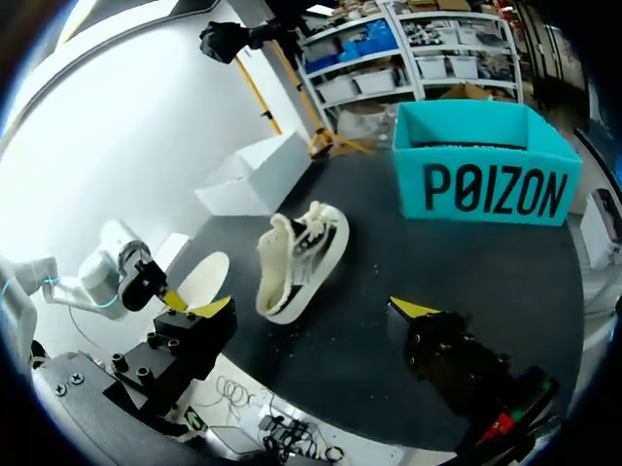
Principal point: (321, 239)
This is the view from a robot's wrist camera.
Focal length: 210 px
1. Provide the 3D position vector of the shoe in the camera's frame, axes x right, y down, z forward, in centimetres.
-2.4, 3.9, 33.1
2. Provide the 3D position vector of the teal shoebox in the camera's frame, axes x right, y down, z forward, in centimetres.
27.9, -8.3, 23.5
